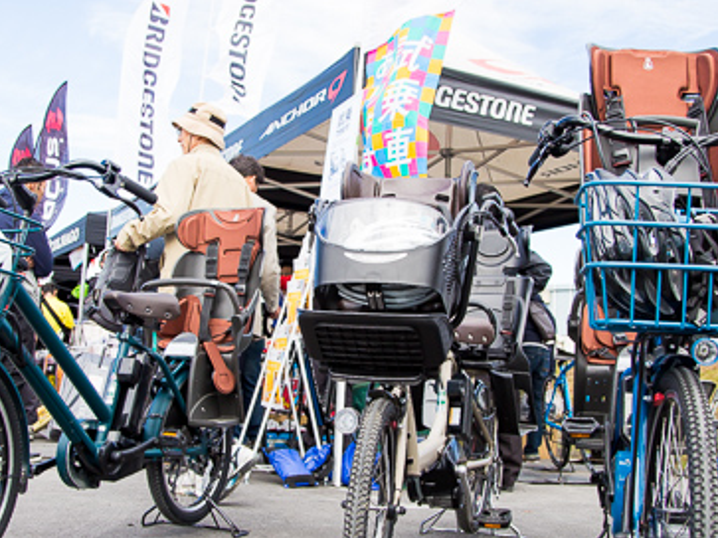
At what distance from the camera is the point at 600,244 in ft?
8.04

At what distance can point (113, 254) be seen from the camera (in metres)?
4.31

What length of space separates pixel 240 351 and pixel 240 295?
312 millimetres

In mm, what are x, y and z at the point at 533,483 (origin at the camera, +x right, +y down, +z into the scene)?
(1403, 1731, 7122)

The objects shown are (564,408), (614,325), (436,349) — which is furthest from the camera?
(564,408)

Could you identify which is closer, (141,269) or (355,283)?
(355,283)

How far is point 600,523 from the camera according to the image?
5056mm

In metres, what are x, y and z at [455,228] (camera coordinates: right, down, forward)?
(0.33, -0.14, 3.05)

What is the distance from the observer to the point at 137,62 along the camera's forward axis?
12.5 m

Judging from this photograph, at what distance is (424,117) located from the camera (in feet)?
24.5

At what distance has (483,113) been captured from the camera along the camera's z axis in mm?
8767

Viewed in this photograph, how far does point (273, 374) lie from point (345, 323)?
11.2 feet

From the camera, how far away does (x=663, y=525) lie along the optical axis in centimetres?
238

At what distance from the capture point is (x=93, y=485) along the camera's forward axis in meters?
3.50

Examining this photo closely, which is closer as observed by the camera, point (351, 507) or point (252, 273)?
point (351, 507)

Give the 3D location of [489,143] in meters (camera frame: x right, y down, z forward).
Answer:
(1.72, -1.65, 11.84)

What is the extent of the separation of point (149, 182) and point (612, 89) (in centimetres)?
862

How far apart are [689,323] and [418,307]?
2.95 ft

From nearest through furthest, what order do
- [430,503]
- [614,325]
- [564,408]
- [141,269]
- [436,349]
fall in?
[614,325], [436,349], [430,503], [141,269], [564,408]

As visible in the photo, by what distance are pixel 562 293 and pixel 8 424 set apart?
18128 mm

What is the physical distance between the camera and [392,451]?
3.17 m

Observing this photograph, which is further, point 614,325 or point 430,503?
point 430,503

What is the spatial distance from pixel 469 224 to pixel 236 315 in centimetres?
152
